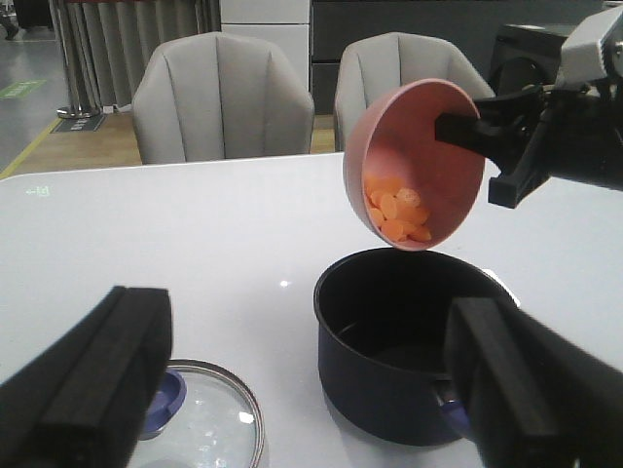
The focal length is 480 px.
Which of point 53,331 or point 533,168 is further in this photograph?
point 53,331

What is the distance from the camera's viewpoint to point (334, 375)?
394 mm

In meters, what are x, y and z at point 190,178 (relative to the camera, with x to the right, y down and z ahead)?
(-0.216, -0.059, 0.846)

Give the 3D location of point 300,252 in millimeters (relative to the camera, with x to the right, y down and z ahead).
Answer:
(-16, 53, 639)

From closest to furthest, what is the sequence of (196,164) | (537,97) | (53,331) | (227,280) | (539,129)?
(539,129)
(537,97)
(53,331)
(227,280)
(196,164)

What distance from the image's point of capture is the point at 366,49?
1.373 m

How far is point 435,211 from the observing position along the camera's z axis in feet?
1.324

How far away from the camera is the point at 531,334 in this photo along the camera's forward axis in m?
0.087

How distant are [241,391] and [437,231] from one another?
22.1 cm

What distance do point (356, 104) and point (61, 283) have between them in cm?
95.9

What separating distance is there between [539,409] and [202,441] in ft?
1.203

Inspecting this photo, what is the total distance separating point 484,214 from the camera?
74.0 centimetres

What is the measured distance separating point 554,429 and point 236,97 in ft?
4.443

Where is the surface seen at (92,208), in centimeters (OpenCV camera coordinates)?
(-33.8, -0.6, 74.0)

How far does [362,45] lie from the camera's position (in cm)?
138.1

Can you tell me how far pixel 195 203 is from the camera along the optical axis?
76.3cm

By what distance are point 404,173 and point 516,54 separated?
2130 mm

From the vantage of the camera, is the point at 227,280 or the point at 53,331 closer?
the point at 53,331

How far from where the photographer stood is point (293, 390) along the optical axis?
43.2cm

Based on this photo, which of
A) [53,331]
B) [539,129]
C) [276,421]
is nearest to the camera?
[539,129]

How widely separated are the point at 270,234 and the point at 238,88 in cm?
78.6

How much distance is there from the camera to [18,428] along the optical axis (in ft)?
0.210
